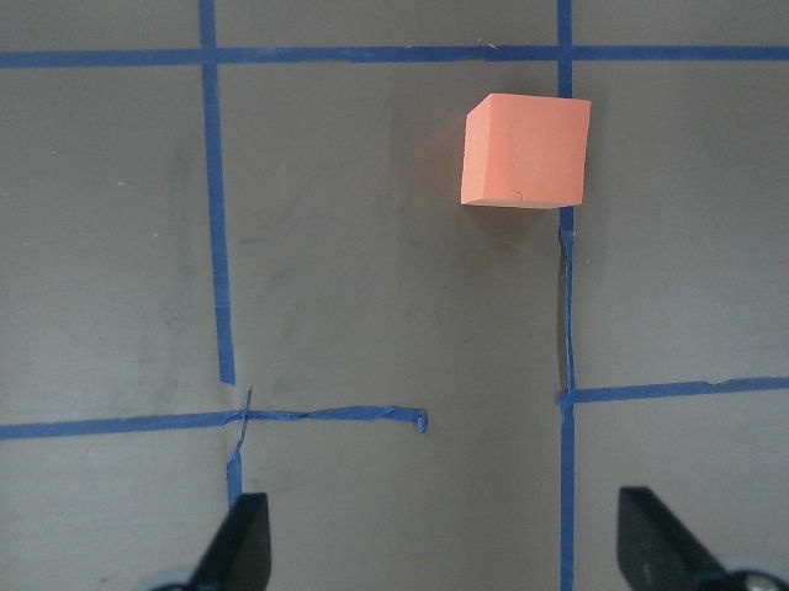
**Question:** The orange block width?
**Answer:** 7.5 cm

